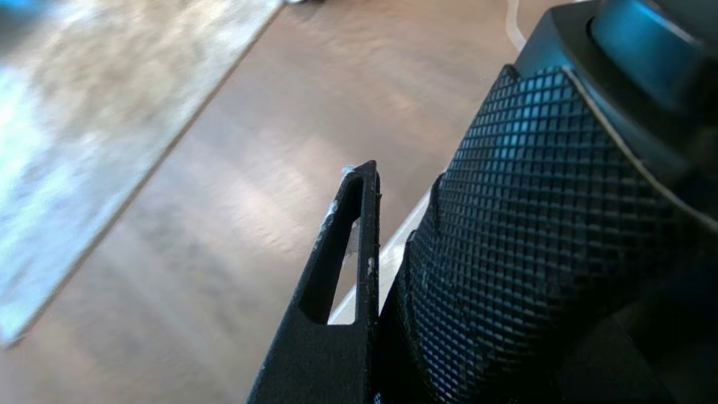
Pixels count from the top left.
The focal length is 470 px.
**Question:** distance camera the surface at x=202, y=91
A: 1.71 metres
B: 0.88 metres
C: 0.46 metres
**Answer:** A

**Question:** distance camera the surface at x=336, y=159
A: 1.46 metres
B: 2.28 metres
**Answer:** A

**Question:** Distance of the surface at x=336, y=159 relative to the surface at x=97, y=25?
A: 0.79 metres
B: 1.28 metres
C: 0.30 metres
D: 0.48 metres
**Answer:** B

**Question:** The surface at x=121, y=65 — depth?
A: 1.87 metres
B: 3.40 metres
**Answer:** A

**Question:** what's the real distance the surface at x=121, y=65 to the surface at x=264, y=49
A: 0.30 metres
B: 0.63 metres
**Answer:** B

